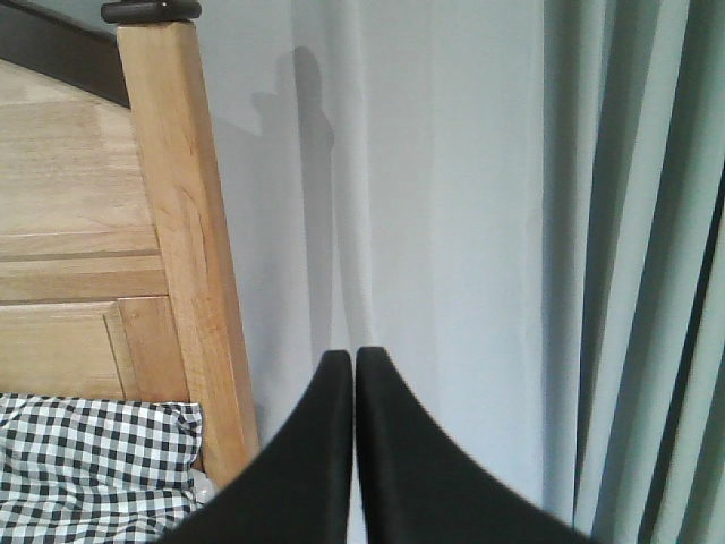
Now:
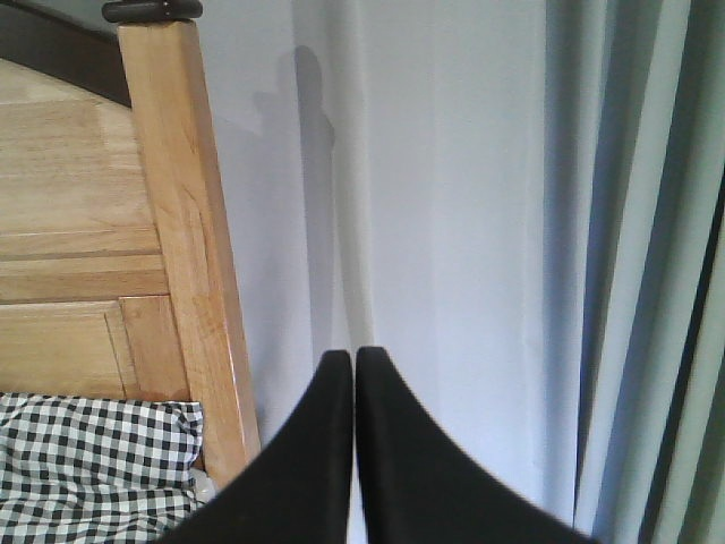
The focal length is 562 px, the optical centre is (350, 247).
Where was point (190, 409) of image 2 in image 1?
[190, 410]
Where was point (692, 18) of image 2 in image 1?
[691, 16]
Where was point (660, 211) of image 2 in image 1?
[660, 209]
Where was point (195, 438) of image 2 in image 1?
[194, 438]
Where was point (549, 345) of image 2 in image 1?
[549, 343]
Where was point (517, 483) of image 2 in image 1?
[517, 482]
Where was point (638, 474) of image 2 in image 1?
[637, 472]
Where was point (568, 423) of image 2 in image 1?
[567, 421]
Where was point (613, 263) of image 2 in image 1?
[612, 262]
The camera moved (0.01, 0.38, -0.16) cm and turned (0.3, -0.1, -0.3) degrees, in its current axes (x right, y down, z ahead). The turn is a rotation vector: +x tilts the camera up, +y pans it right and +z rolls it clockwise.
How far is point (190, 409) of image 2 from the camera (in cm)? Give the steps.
Match in image 1: (190, 410)
Lens distortion: small
Without the rotation = (190, 410) rotated by (-0.3, 0.1, 0.3) degrees = (190, 412)
Parallax in y = 412 − 409 = 3 px, too small to triangulate
Estimated depth ≈ 68.8 cm
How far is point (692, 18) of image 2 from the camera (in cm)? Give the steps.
Match in image 1: (691, 16)
Lens distortion: small
Without the rotation = (691, 16) rotated by (-0.3, 0.1, 0.3) degrees = (693, 21)
Parallax in y = 21 − 18 = 3 px, too small to triangulate
Estimated depth ≈ 70.3 cm
